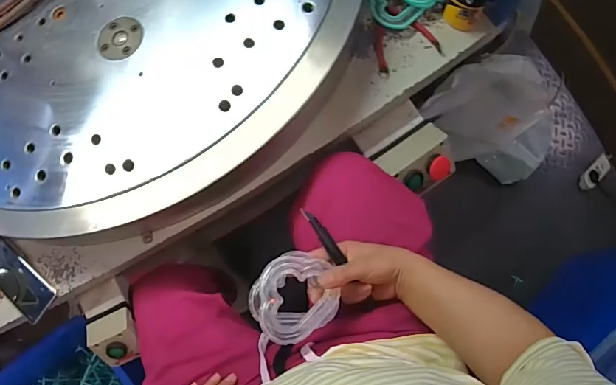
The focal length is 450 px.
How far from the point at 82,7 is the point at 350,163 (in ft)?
1.590

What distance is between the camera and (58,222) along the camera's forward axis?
1.812 feet

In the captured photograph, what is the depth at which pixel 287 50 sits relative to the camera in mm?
596

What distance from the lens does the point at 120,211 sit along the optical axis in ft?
1.870

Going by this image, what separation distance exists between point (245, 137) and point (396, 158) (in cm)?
25.4

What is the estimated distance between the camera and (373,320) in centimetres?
56.1

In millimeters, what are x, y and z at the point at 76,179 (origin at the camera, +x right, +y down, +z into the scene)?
(-315, -16, 561)

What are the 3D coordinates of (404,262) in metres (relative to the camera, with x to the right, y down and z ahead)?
(0.121, 0.083, 0.537)

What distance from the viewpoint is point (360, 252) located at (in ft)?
1.812

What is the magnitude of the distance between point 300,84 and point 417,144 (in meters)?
0.229

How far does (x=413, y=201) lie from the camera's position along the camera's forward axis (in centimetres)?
64.6

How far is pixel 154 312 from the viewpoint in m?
0.670

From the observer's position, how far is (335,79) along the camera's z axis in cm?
68.8

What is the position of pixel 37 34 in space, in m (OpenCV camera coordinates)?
(-0.425, -0.262, 0.604)

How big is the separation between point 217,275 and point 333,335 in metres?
0.409

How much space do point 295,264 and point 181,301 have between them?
25.3 centimetres

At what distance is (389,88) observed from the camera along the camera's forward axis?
0.693 metres
